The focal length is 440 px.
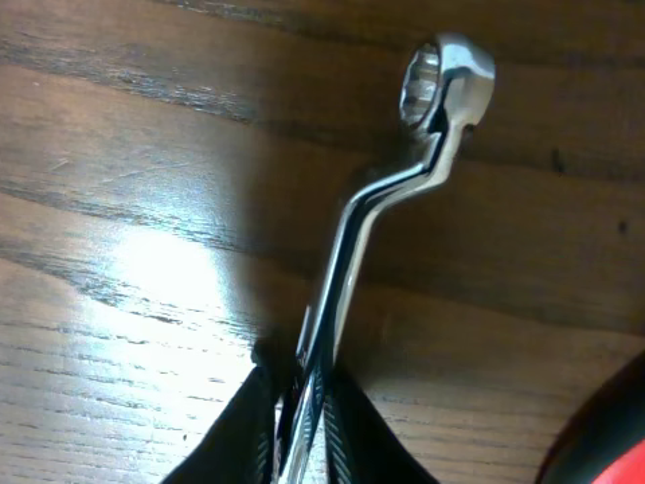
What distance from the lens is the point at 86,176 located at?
0.266 feet

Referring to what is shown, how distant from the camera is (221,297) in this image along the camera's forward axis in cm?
9.0

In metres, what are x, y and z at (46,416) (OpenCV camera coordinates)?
(-0.068, 0.043, 0.103)

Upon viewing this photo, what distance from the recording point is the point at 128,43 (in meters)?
0.073

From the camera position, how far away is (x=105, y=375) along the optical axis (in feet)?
0.321

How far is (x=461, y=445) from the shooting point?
10.3cm

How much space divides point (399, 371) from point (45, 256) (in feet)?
0.260

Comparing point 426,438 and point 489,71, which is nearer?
point 489,71

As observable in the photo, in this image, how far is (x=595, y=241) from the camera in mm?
84

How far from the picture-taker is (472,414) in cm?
10.0

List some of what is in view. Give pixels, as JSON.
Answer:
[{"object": "silver ring wrench", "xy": [389, 202]}]

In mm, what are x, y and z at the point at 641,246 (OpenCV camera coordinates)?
(59, 1, 84)

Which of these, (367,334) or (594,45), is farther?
(367,334)

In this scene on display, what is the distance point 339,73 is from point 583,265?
0.059m

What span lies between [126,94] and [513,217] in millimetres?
74

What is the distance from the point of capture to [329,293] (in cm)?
8.7

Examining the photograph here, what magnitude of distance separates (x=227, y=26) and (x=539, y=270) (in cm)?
7.3
